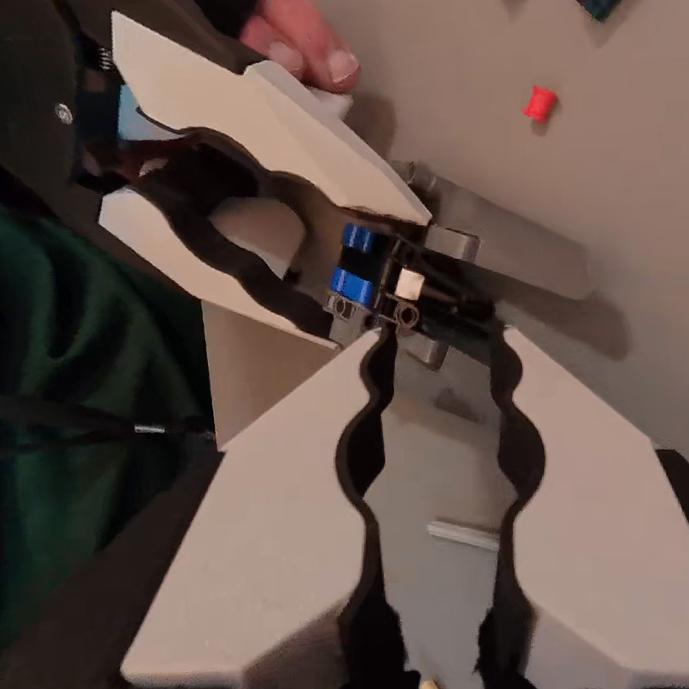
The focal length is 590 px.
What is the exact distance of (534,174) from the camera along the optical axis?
172 mm

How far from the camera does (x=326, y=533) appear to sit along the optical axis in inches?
3.09

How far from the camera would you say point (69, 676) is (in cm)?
6.5

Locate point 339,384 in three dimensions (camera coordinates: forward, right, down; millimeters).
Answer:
(110, 1, 8)

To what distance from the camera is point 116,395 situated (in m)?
0.38

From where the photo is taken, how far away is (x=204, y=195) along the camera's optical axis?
0.24 metres

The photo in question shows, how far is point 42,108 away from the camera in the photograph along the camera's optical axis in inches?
8.37

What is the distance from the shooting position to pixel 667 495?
0.252 feet

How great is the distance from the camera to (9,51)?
205 mm

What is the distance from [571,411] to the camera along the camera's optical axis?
0.10 metres
